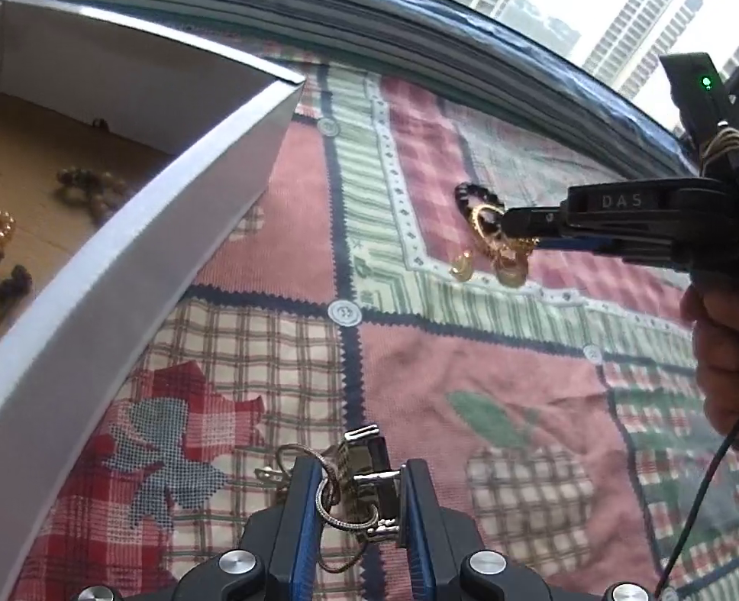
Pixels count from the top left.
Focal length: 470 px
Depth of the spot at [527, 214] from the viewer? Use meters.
Approx. 0.259 m.
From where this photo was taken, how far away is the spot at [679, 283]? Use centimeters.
Approx. 63.4 cm.
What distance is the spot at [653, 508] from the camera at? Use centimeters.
Approx. 31.5 cm.
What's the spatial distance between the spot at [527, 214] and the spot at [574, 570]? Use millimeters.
Approx. 228 mm.
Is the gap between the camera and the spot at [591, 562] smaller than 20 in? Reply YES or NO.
YES.
